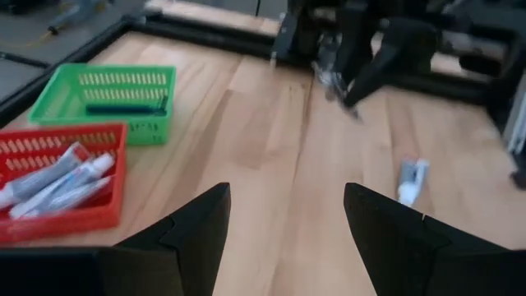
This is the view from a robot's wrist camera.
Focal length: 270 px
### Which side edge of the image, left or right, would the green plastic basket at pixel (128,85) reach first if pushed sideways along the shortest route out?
left

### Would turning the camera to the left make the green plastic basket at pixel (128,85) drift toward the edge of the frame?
no

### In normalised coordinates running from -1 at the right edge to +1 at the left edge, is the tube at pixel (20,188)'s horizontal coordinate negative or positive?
positive

